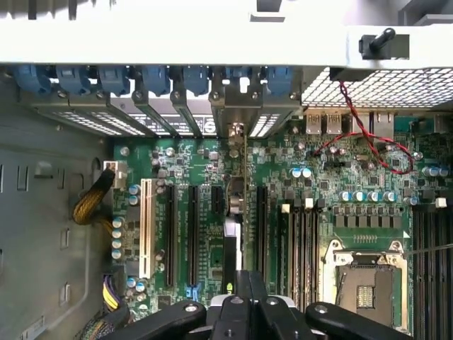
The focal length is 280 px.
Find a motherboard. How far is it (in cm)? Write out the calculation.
Position in the image: (324, 226)
Edges: (112, 211), (413, 225)
Size in pixels = sqrt((413 - 112)^2 + (225 - 211)^2) = 301 px
Physical size: about 27.8 cm
Depth = focal length * physical size / size in pixels = 280 * 27.8 / 301 = 25.9 cm
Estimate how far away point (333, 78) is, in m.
0.129
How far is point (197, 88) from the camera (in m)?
0.139
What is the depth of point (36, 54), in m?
0.105
